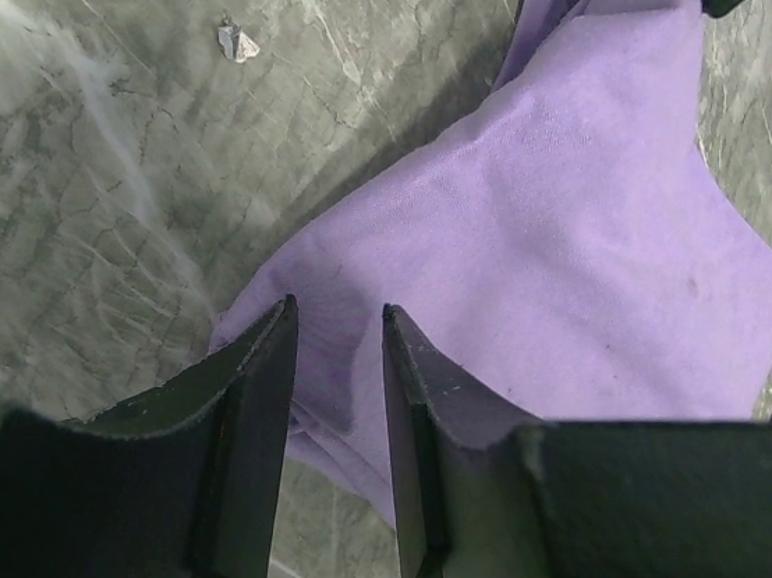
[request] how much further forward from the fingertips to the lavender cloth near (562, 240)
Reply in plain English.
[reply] Depth-wise, along the approach, the lavender cloth near (562, 240) lies in front of the fingers by 3.8 centimetres.
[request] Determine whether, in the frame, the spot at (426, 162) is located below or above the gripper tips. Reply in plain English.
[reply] In the frame, the spot at (426, 162) is above the gripper tips.
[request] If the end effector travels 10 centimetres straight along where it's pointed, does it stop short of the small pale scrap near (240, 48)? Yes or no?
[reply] No.
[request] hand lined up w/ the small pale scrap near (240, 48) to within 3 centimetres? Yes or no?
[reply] No.
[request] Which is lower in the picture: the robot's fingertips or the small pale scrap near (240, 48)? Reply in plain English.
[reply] The robot's fingertips are lower in the picture.
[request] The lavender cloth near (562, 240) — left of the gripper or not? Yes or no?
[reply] No.
